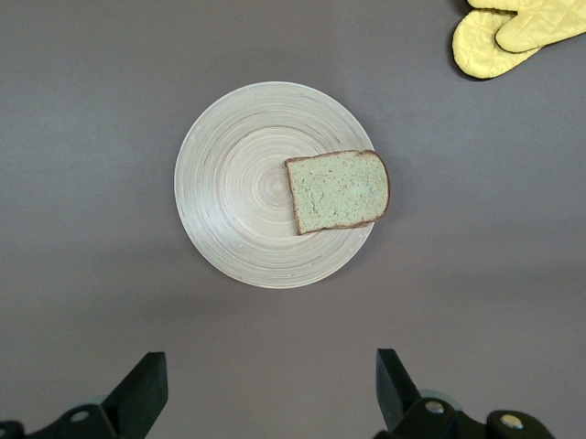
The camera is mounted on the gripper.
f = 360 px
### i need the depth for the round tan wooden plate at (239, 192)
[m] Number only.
0.55

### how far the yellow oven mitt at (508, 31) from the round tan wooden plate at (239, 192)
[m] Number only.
0.45

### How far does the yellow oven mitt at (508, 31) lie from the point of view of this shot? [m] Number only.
0.50

